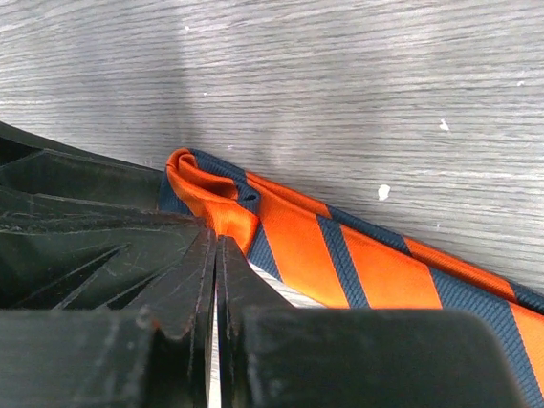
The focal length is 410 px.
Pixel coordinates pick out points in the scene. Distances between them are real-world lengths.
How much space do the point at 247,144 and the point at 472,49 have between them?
8.1 centimetres

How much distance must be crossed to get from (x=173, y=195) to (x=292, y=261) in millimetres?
55

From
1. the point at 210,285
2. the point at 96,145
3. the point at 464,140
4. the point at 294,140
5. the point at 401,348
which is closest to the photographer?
the point at 401,348

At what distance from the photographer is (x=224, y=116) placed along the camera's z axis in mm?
164

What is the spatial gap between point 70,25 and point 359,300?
0.558 ft

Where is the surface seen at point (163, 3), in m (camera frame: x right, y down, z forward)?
(-0.043, -0.079, 0.156)

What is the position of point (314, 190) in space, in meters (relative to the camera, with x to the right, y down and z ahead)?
(0.015, -0.005, 0.161)

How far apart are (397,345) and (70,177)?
0.14 metres

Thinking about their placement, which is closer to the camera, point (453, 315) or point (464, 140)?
point (453, 315)

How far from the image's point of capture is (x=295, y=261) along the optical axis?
0.16 metres

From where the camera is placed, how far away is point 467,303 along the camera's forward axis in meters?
0.14

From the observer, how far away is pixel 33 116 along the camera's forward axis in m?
0.20

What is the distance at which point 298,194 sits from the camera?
6.42 inches

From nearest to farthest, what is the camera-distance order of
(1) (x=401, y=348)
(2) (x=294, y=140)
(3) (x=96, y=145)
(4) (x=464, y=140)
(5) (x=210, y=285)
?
(1) (x=401, y=348) < (5) (x=210, y=285) < (4) (x=464, y=140) < (2) (x=294, y=140) < (3) (x=96, y=145)

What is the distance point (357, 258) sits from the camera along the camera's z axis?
152 mm

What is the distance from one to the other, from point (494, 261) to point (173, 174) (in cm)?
11.9

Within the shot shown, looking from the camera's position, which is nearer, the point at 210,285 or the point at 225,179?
the point at 210,285

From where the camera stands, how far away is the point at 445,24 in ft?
0.42

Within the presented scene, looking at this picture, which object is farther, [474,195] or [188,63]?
[188,63]

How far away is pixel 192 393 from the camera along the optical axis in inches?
2.27

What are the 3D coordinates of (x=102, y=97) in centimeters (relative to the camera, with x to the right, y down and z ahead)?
(-7.9, -5.0, 18.4)

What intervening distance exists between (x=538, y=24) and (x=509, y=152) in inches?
1.41

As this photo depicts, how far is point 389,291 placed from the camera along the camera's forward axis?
0.15 meters
